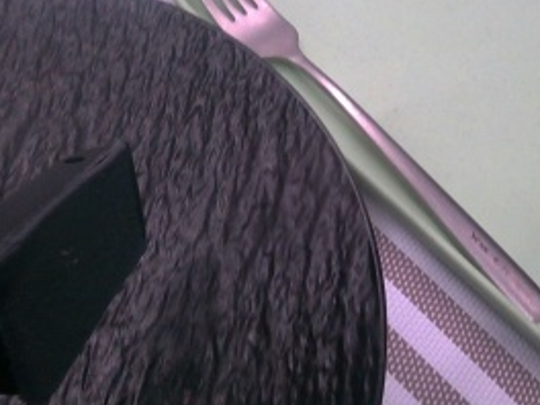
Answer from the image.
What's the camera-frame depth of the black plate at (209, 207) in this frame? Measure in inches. About 5.4 in.
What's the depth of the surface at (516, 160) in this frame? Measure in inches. About 6.4 in.
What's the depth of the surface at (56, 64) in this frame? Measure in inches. About 5.9 in.
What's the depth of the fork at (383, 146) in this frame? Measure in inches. About 6.3 in.
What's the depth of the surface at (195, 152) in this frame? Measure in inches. About 5.6 in.
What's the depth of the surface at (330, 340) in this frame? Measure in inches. About 4.8 in.
